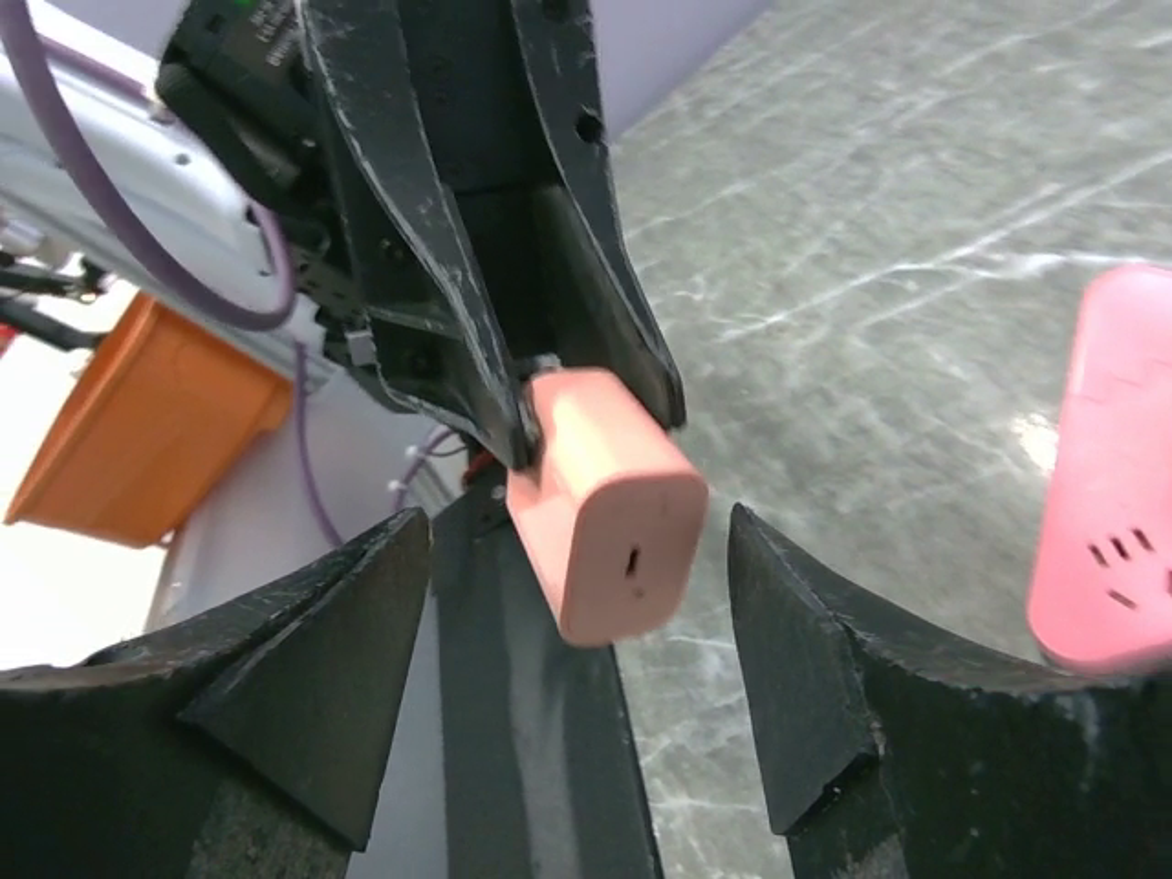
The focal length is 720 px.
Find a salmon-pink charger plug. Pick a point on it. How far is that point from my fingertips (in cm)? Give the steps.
Where the fingertips would meet: pixel (573, 525), depth ≈ 14.9 cm
Salmon-pink charger plug: pixel (608, 511), depth ≈ 12.9 cm
Forward = object depth - fingertip depth = 12.9 - 14.9 = -2.0 cm
Right of the fingertips ≈ 0.7 cm
Down from the fingertips ≈ -0.5 cm
Straight-line distance = sqrt(forward^2 + right^2 + down^2) = sqrt((-2.0)^2 + 0.7^2 + (-0.5)^2) = 2.2 cm
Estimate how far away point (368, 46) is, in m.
0.166
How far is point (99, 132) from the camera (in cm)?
30.8
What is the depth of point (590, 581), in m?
0.136
